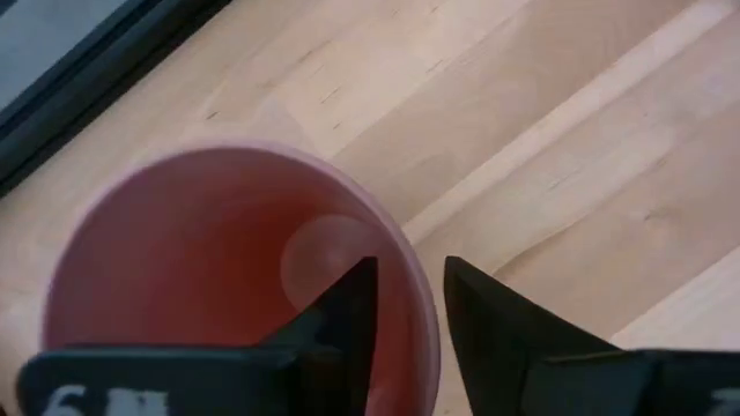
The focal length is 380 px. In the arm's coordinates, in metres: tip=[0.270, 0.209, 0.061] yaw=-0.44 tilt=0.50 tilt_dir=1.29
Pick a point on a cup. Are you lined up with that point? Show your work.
Cup: at (198, 266)
Going straight down, the gripper lands at: (407, 273)
Gap right in the picture ≈ -0.074 m
Gap up in the picture ≈ 0.003 m
Picture right, in the arm's axes = (cos(yaw), sin(yaw)) = (cos(-0.44), sin(-0.44)) = (0.905, -0.426)
Picture up, in the arm's axes = (-sin(yaw), cos(yaw)) = (0.426, 0.905)
Move = gap right * picture right + gap up * picture up = -0.074 * (0.905, -0.426) + 0.003 * (0.426, 0.905) = (-0.066, 0.034) m
Target = tip + move = (0.270, 0.209) + (-0.066, 0.034) = (0.204, 0.243) m
Length of the move = sqrt((-0.066)^2 + 0.034^2) = 0.074 m
Lined up (within 0.02 m)? 0.074 >= 0.02, so no
